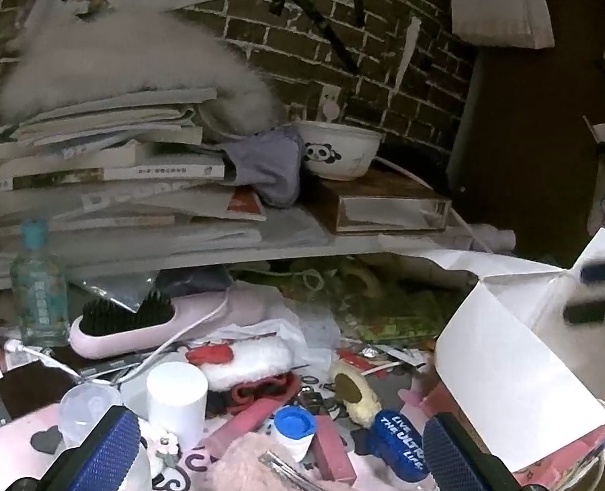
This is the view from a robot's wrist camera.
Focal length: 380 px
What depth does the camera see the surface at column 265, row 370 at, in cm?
About 24.3 centimeters
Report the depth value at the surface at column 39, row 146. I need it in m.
About 0.304 meters
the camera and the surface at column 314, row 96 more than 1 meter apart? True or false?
False
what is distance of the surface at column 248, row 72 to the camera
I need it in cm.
About 48.9 centimeters
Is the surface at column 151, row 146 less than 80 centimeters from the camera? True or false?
True
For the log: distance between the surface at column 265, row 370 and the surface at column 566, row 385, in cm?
About 19.9 centimeters
